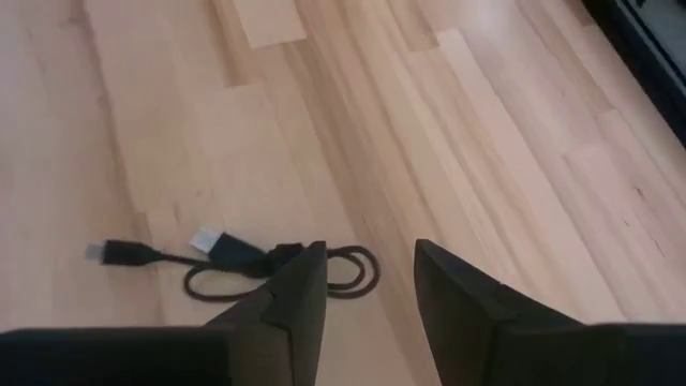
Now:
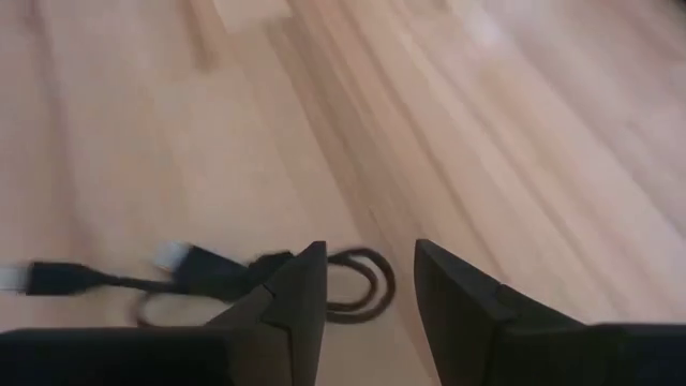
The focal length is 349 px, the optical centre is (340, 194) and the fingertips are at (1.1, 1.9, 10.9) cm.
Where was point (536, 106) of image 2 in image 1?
[495, 135]
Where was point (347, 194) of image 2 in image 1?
[345, 198]
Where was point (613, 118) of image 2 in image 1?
[552, 150]
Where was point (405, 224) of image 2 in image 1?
[388, 226]
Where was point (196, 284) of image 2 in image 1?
[227, 264]
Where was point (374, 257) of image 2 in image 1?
[364, 252]
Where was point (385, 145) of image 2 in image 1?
[375, 157]
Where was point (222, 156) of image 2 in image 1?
[245, 159]
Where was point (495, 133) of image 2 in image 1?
[461, 155]
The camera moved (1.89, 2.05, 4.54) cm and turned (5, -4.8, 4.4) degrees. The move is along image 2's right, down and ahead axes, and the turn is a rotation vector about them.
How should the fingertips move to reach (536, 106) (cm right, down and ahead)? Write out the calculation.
In image 1: (495, 135)
Lens distortion: small
With the camera's turn undone = (495, 135) rotated by (-5, 4.8, -4.4) degrees = (525, 151)
Shift in y = 151 - 106 = 45 px
Pixels from centre = 151 - 194 = -43 px
Depth = (focal length * move down - pixels from centre * move ahead) / shift = (349 * 2.05 - (-43) * 4.54) / 45 = (715.45 - (-195.22)) / 45 = 910.67 / 45 = 20.2 cm
Right of the camera ≈ 11.5 cm
Down from the camera ≈ -5.2 cm
Offset = (right, down, depth) - fingertips = (11.5, -5.2, 20.2) - (1.1, 1.9, 10.9) = (10.4, -7.1, 9.3) cm
Between the fingers? no
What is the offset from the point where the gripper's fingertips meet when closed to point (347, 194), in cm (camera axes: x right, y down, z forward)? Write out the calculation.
In image 1: (345, 198)
Lens distortion: small
With the camera's turn undone = (345, 198) rotated by (-5, 4.8, -4.4) degrees = (376, 227)
Shift in y = 227 - 194 = 33 px
Pixels from centre = 227 - 194 = 33 px
Depth = (focal length * move down - pixels from centre * move ahead) / shift = (349 * 2.05 - 33 * 4.54) / 33 = (715.45 - 149.82) / 33 = 565.63 / 33 = 17.1 cm
Right of the camera = (x - centre x) * depth / focal length = (347 - 340) * 17.1 / 349 = 0.3 cm
Down from the camera = (y - centre y) * depth / focal length = (194 - 194) * 17.1 / 349 = 0.0 cm
Offset = (right, down, depth) - fingertips = (0.3, 0.0, 17.1) - (1.1, 1.9, 10.9) = (-0.8, -1.9, 6.2) cm
Between the fingers? no
